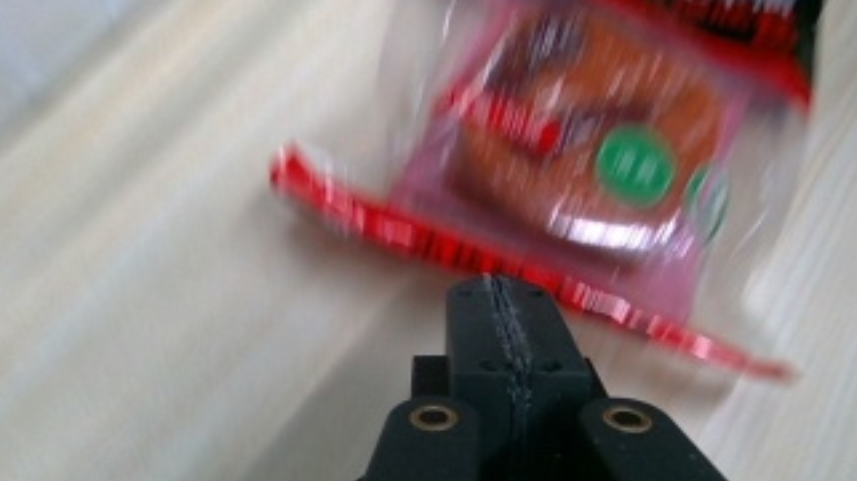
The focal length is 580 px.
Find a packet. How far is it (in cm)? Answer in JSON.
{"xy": [578, 167], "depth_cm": 12.5}
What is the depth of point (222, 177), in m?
0.14
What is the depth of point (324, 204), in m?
0.12
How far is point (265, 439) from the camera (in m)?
0.12
